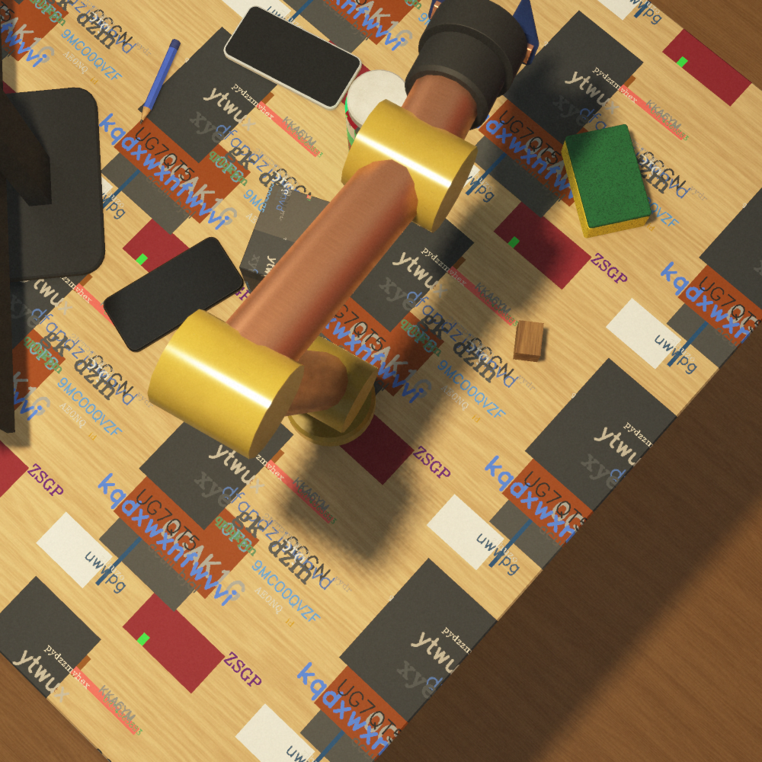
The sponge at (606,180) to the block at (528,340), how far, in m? 0.2
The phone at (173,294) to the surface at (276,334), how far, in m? 0.5
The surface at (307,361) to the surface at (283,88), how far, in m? 0.5
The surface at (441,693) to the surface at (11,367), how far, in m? 1.2
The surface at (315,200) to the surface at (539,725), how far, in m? 1.3
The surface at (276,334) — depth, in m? 0.8
